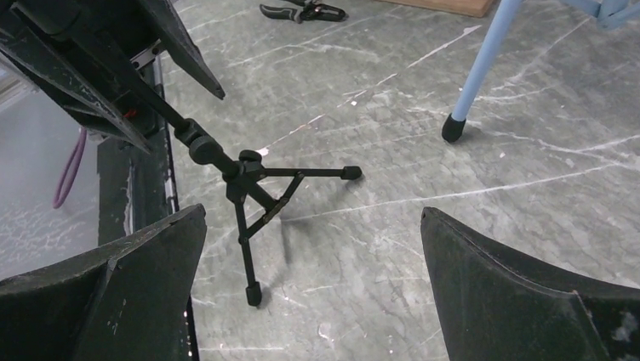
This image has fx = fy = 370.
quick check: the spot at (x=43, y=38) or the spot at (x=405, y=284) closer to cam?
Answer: The spot at (x=43, y=38), it seems.
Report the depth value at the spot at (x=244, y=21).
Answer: Maybe 626 mm.
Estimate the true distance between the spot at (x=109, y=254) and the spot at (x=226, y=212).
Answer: I get 348 mm.
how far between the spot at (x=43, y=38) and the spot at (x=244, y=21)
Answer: My estimate is 438 mm.
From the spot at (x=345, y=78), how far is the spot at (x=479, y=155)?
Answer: They're about 200 mm apart.
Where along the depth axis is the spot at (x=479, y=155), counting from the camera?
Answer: The depth is 352 mm.
